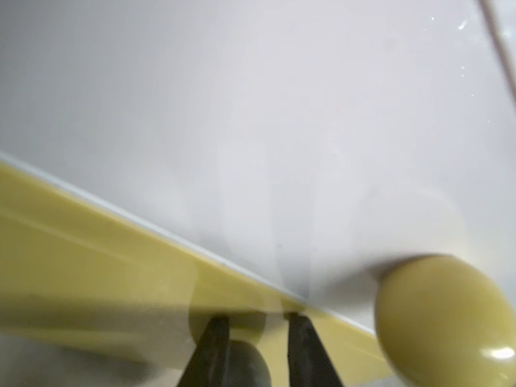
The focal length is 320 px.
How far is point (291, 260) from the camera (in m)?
0.07
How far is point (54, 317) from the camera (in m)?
0.08
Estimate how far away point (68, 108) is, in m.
0.04
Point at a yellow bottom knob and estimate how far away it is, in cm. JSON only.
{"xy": [446, 319], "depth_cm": 6.1}
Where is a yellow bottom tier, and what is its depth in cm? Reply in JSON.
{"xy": [99, 295], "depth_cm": 7.1}
